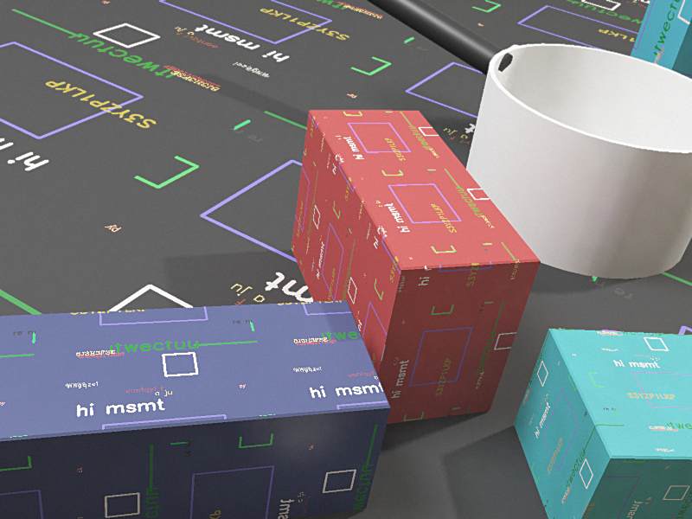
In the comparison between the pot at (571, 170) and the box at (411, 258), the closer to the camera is the box.
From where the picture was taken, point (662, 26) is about 62.4 cm away.
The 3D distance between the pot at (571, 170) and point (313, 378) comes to 25.1 cm.
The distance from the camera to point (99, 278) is 45.9 cm.
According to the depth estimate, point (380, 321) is 36.9 cm from the camera.
